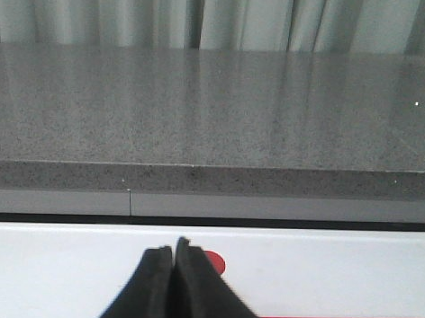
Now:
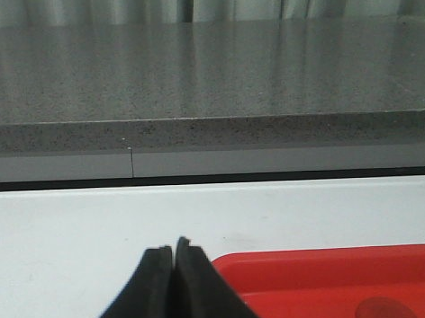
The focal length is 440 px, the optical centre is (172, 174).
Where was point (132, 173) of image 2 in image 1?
[130, 212]
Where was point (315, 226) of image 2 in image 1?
[310, 285]
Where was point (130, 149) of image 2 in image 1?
[129, 190]
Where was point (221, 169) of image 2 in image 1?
[219, 214]
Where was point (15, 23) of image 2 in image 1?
[22, 39]
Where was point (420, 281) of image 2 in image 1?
out of view
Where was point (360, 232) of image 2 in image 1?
[355, 294]
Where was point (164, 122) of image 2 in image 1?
[165, 167]
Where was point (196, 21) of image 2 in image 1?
[203, 47]
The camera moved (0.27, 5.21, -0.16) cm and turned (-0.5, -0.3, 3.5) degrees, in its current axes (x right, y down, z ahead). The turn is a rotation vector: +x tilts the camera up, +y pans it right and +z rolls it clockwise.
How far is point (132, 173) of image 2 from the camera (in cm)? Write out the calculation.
Same point in image 1: (130, 212)
Lens distortion: small
Without the rotation = (130, 212) rotated by (0.5, 0.3, -3.5) degrees = (135, 211)
Parallax in y = 211 - 173 = 38 px
Pixels from centre = 211 - 174 = 37 px
Depth = (focal length × move down - pixels from centre × move ahead) / parallax = (440 × 5.21 - 37 × (-0.16)) / 38 = (2292.4 - (-5.92)) / 38 = 2298.32 / 38 = 60.5 cm
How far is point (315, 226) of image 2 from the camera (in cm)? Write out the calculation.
Same point in image 1: (310, 285)
Lens distortion: small
Without the rotation = (310, 285) rotated by (0.5, 0.3, -3.5) degrees = (319, 272)
Parallax in y = 272 - 226 = 46 px
Pixels from centre = 272 - 174 = 98 px
Depth = (focal length × move down - pixels from centre × move ahead) / parallax = (440 × 5.21 - 98 × (-0.16)) / 46 = (2292.4 - (-15.68)) / 46 = 2308.08 / 46 = 50.2 cm
